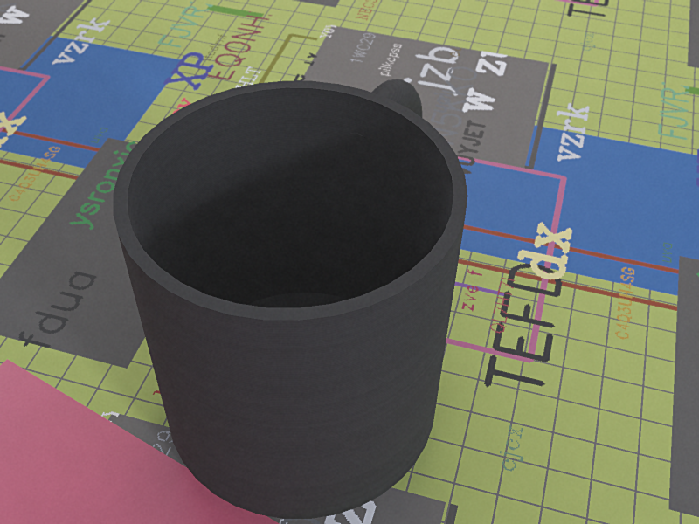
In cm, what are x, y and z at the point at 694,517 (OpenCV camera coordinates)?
(8.9, 6.6, 22.0)

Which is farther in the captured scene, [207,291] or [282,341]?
[207,291]

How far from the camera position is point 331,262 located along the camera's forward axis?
0.831ft

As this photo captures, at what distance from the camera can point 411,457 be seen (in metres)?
0.223

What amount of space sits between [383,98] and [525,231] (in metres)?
0.102

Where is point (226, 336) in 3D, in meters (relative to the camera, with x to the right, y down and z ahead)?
(-0.024, 0.014, 0.165)

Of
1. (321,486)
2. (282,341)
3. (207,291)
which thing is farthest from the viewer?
(207,291)

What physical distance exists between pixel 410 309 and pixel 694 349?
0.126m

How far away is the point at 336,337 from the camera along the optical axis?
6.50 inches

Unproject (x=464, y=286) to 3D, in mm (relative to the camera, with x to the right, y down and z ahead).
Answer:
(37, 8, 273)

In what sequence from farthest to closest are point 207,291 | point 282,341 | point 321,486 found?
point 207,291
point 321,486
point 282,341

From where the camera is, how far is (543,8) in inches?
15.25

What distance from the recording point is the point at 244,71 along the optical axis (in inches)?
13.84

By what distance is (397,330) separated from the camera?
173 mm

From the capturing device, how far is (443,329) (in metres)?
0.196

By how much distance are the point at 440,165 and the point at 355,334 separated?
5.0cm

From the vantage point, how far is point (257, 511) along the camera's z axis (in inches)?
8.57

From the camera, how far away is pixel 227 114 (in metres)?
0.209

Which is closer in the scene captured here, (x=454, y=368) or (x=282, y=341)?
(x=282, y=341)

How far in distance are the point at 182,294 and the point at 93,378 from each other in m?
0.098

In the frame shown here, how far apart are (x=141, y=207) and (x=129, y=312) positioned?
0.252 ft

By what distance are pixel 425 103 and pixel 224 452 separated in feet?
0.604
